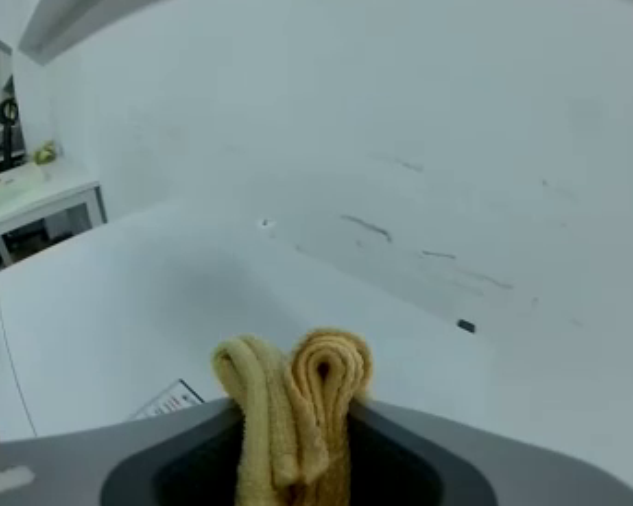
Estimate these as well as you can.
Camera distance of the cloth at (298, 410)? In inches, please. about 3.1 inches
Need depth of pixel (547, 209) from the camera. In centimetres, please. about 25.1 centimetres
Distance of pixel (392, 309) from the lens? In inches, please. about 9.5 inches
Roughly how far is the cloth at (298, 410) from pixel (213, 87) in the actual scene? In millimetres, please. about 545 millimetres
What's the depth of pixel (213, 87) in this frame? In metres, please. about 0.453 metres
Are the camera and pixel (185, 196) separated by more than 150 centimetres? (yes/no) no
